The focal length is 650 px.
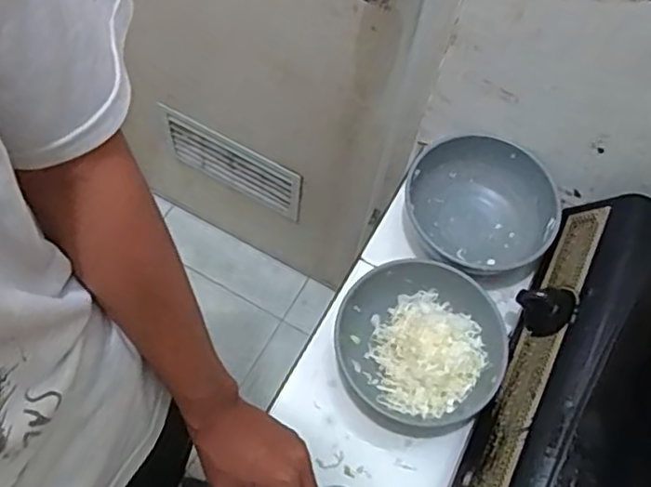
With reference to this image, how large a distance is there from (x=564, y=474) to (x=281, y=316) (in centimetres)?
105.7

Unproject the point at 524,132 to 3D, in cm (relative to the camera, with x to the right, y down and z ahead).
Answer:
(20.9, -11.7, 68.4)

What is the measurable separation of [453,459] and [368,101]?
20.22 inches

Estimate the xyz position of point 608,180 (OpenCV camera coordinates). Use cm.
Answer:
(29.6, -6.6, 67.9)

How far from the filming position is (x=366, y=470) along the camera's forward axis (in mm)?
627

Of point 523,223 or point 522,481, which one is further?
point 523,223

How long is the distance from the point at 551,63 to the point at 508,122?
0.095 metres

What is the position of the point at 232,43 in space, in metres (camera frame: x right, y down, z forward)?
(-0.146, -0.313, 1.014)

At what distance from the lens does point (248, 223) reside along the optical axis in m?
1.455

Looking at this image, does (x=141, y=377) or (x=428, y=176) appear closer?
(x=141, y=377)

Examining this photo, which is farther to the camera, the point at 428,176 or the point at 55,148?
the point at 428,176

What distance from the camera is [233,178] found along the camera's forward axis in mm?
1343

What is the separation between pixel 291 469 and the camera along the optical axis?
520 mm

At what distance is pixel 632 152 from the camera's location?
24.91 inches

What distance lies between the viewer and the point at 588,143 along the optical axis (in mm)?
651

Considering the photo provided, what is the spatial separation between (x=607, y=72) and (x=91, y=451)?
1.724 feet

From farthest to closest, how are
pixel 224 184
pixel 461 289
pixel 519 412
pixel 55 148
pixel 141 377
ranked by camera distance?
1. pixel 224 184
2. pixel 461 289
3. pixel 519 412
4. pixel 141 377
5. pixel 55 148

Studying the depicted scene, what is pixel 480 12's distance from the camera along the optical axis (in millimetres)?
594

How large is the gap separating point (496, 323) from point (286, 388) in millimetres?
219

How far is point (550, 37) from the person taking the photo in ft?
1.897

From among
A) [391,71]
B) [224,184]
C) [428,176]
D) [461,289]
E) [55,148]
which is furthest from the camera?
[224,184]

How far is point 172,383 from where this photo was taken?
0.504m

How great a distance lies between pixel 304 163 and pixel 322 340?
0.559 metres
